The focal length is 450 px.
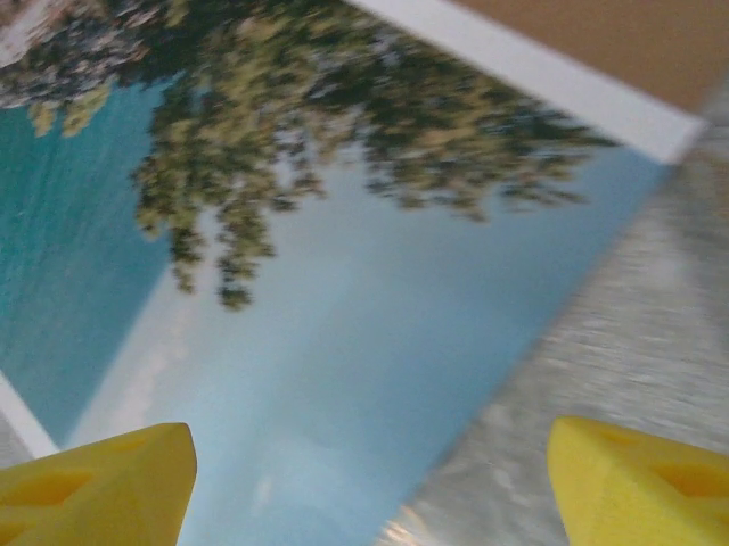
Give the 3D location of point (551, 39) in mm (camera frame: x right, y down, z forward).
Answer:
(66, -84, 158)

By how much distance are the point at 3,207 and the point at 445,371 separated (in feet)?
0.89

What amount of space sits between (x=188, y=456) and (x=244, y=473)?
0.364 feet

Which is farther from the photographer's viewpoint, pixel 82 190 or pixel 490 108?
pixel 82 190

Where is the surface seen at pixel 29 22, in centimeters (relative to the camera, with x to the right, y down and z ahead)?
(-20.0, -14.9, 26.2)

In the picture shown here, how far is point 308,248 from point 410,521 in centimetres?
11.3

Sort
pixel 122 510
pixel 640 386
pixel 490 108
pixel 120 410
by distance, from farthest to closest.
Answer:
pixel 120 410 > pixel 490 108 > pixel 640 386 > pixel 122 510

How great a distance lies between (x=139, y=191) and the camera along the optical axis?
0.22m

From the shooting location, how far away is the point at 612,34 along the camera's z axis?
0.495ft

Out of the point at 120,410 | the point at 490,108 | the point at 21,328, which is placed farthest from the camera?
the point at 21,328

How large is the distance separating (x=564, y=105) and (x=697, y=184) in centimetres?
5.0

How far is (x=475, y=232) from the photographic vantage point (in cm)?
16.3

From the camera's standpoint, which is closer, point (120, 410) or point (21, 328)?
point (120, 410)

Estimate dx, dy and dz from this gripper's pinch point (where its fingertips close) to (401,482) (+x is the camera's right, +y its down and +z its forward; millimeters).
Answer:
(12, 44, 74)

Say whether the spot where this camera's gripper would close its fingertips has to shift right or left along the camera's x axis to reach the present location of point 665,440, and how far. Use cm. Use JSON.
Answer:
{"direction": "right", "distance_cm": 5.2}

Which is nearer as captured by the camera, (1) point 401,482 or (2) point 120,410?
(1) point 401,482

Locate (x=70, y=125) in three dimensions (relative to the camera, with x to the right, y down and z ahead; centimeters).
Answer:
(-16.4, -8.2, 24.4)

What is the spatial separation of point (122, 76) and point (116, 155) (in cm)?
4.2

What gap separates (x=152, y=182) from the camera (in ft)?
0.72

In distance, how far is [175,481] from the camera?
0.09 metres

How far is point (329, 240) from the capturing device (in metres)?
0.18

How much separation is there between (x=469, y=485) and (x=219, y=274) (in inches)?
5.34

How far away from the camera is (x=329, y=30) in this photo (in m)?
0.19

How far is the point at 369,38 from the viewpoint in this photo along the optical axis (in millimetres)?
183

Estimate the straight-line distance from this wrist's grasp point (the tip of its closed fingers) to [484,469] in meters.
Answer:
0.08

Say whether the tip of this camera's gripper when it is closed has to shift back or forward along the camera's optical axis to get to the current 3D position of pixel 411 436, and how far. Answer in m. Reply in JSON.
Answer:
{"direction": "forward", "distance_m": 0.074}

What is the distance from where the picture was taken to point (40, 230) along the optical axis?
0.25m
